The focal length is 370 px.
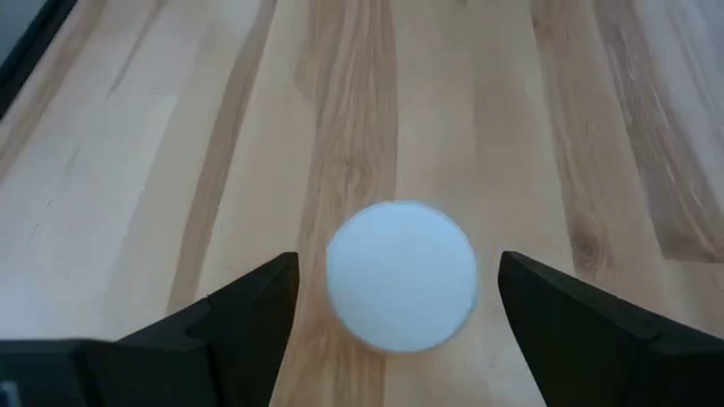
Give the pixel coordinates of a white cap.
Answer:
(402, 277)

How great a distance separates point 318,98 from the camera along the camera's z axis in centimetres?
22.5

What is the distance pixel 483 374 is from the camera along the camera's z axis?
0.156 m

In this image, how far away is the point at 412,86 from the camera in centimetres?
22.9

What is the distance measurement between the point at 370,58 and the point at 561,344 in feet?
0.689

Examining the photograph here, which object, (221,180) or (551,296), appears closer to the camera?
(551,296)

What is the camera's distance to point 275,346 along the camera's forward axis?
8.7 cm

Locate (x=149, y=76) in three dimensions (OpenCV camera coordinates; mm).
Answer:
(-142, -85, 237)

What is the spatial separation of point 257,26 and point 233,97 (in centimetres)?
6.7

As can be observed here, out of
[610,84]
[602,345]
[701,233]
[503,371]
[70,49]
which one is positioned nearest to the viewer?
[602,345]

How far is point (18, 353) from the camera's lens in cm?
3.5

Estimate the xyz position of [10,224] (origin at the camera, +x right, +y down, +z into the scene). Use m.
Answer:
(-0.187, 0.009, 0.190)

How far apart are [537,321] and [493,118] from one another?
0.513 ft

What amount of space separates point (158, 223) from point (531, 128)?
0.695 ft

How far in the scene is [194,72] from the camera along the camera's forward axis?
238 mm

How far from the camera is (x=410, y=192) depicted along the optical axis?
0.640 feet

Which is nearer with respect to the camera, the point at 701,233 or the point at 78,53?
the point at 701,233

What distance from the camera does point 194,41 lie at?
0.251 meters
